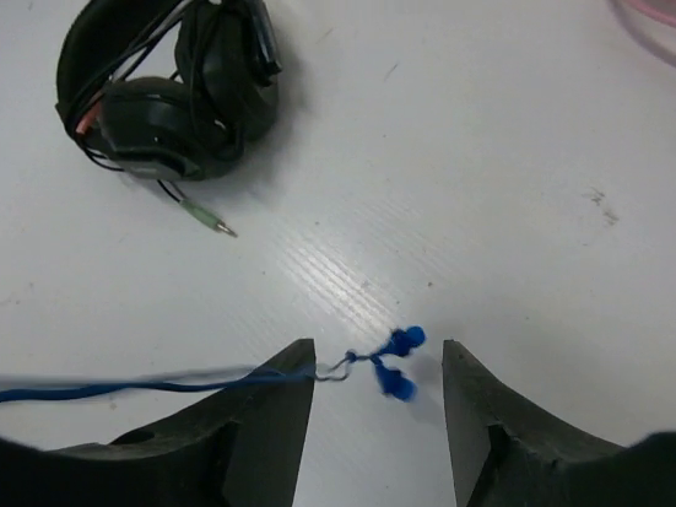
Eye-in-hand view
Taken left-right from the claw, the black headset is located 12.8 cm left.
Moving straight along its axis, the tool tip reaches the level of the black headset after 17.1 cm.
